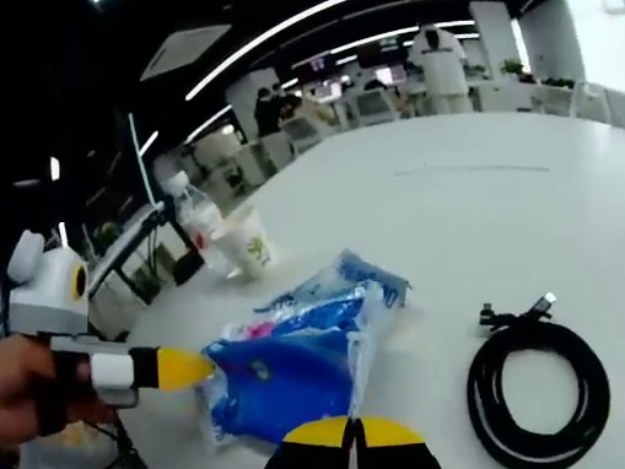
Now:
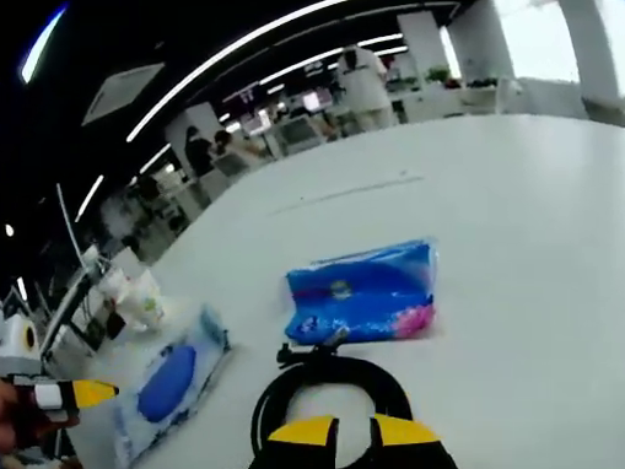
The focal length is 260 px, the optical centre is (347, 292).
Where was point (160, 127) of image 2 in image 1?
[221, 88]
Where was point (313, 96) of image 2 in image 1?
[387, 71]
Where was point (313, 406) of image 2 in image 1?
[523, 374]
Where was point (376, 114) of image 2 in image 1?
[454, 98]
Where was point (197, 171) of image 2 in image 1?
[260, 132]
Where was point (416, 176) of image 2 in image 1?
[542, 165]
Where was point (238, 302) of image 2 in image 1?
[386, 255]
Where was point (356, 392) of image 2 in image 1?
[560, 360]
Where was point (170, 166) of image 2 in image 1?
[228, 127]
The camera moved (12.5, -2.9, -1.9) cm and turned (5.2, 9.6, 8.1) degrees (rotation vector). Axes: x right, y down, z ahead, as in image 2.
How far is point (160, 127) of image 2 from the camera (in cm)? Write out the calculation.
In image 1: (221, 88)
Lens distortion: too large to triangulate
Depth ≈ 293.3 cm
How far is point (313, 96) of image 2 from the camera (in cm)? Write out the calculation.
In image 1: (387, 71)
Lens distortion: too large to triangulate
Depth ≈ 259.0 cm
